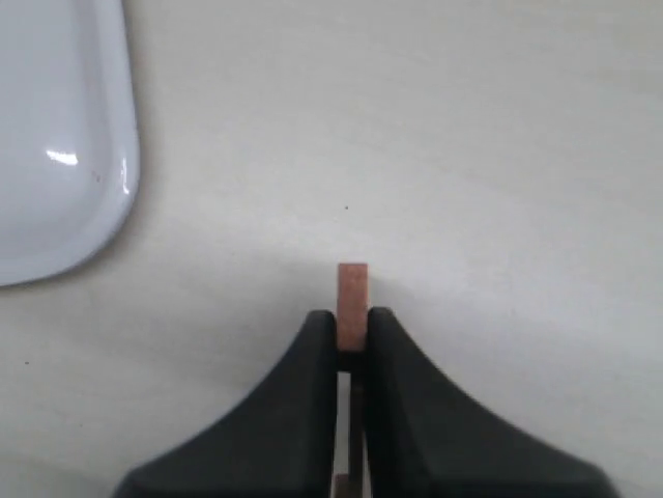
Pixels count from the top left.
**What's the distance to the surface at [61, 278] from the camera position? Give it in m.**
Approximately 0.156 metres.

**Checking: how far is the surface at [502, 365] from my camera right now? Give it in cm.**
Around 15.0 centimetres.

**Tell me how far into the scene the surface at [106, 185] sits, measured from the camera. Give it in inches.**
It's 6.1 inches away.

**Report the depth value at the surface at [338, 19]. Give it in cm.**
Estimated at 16.2 centimetres.

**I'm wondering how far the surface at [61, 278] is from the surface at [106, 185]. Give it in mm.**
roughly 31 millimetres

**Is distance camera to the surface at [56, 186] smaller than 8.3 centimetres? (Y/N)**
N

